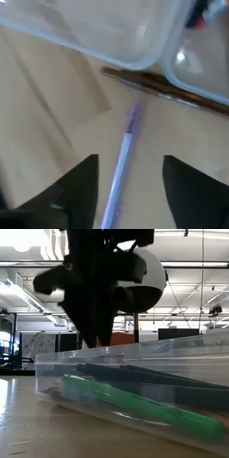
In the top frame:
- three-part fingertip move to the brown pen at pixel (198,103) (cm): 5 right, 2 up, 6 forward
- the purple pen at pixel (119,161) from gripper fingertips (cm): 7
